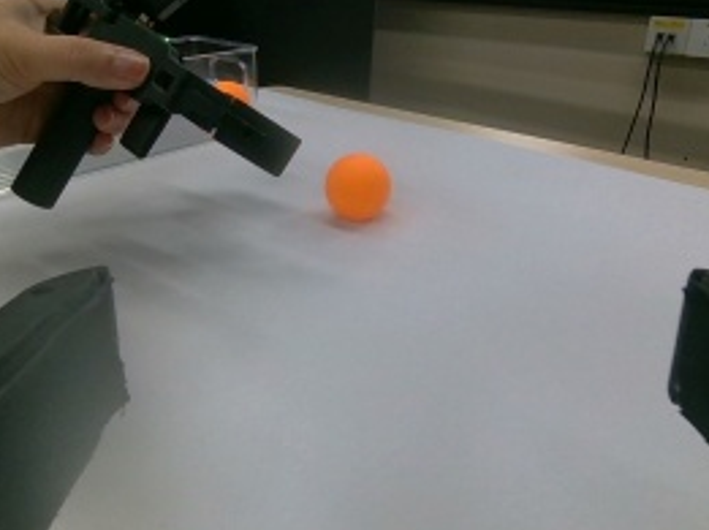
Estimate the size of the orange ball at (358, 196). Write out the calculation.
Real size ≈ 4.0 cm
Endpoints: (358, 153), (358, 221)
Apparent size = 221 − 153 = 68 px
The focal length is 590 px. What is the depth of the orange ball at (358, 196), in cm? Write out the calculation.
Depth = focal length × real size ÷ apparent size = 590 × 4.0 ÷ 68 = 34.7 cm
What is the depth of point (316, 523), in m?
0.172
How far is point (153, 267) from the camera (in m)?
0.311
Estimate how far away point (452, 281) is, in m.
0.294
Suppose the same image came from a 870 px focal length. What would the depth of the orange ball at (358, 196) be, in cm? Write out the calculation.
Depth = focal length × real size ÷ apparent size = 870 × 4.0 ÷ 68 = 51.2 cm
